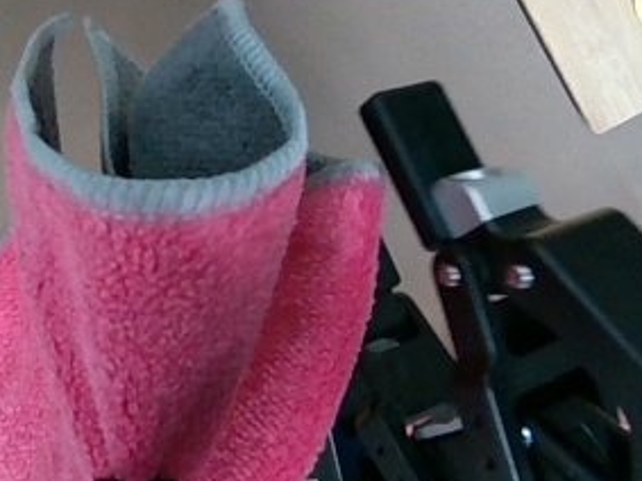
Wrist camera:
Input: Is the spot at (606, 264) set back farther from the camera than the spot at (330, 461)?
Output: No
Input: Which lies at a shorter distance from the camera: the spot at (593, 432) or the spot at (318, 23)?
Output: The spot at (593, 432)
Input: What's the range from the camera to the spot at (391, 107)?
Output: Approx. 27.8 cm
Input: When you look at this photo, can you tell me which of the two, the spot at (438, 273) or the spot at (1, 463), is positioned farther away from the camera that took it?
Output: The spot at (438, 273)
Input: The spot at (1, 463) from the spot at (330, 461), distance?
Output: Approx. 15.5 cm
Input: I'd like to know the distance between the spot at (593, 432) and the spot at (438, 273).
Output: Approx. 5.4 cm
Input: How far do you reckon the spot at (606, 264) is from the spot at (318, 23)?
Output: Approx. 37.1 cm
